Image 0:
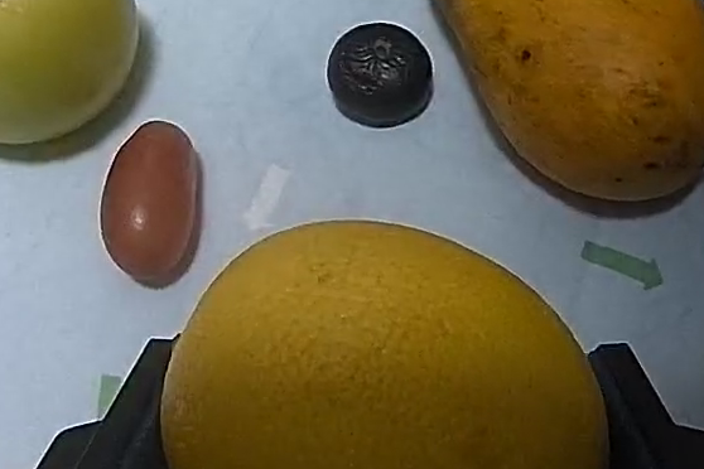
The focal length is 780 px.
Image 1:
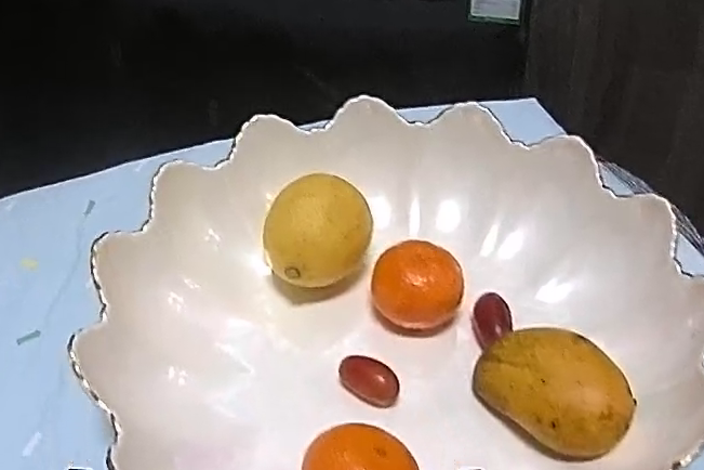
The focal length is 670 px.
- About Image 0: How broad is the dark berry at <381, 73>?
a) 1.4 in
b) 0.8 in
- b)
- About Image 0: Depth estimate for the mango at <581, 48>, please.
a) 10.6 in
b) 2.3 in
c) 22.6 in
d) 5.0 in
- d)
